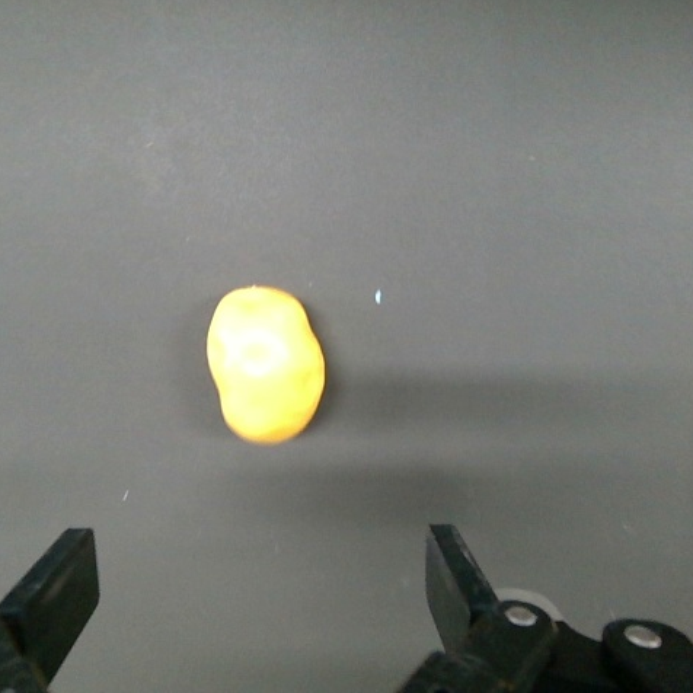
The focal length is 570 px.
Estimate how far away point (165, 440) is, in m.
0.382
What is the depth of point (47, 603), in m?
0.121
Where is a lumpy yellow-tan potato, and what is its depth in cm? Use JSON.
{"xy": [262, 347], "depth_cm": 32.0}
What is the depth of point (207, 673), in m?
0.409
